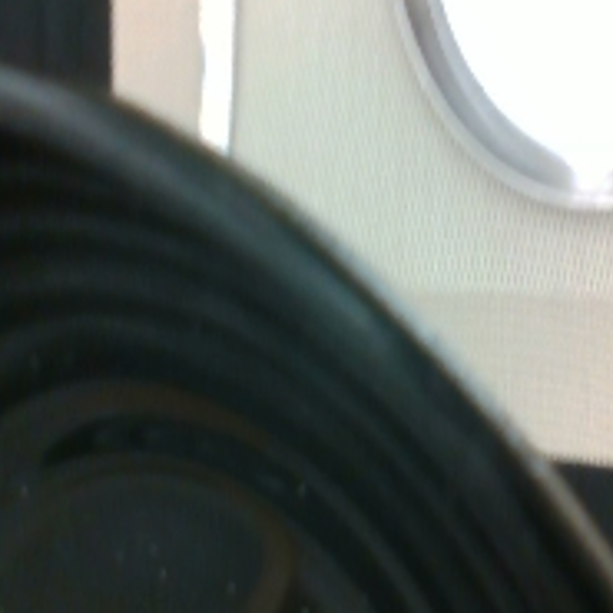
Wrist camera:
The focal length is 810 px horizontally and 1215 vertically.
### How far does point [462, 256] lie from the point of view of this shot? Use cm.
34 cm

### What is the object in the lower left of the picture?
It is a dark, round object with concentric ridges, resembling the front of a camera lens.

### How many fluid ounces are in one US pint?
16 fluid ounces

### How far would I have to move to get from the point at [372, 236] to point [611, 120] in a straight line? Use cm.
10 cm

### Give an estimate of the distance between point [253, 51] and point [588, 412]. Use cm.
18 cm

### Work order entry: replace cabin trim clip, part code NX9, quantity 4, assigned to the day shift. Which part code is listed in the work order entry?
The part code listed is NX9.

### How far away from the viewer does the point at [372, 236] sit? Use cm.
35 cm

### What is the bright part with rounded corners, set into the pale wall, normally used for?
It is normally used for letting in daylight and looking outside.

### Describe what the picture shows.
A blurry close-up shows a large dark ridged round object in front of a pale textured wall with part of a bright, rounded window.

